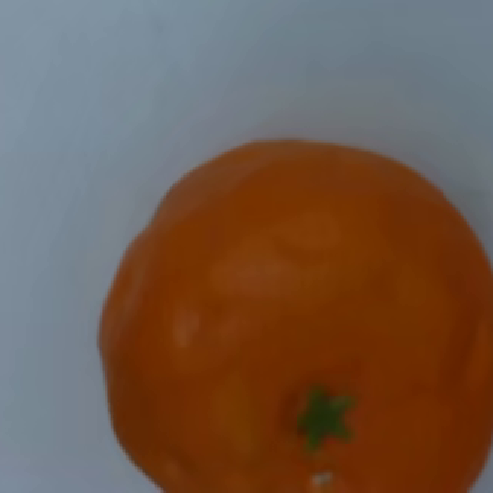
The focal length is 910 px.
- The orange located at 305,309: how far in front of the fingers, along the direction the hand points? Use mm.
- Still 16mm.
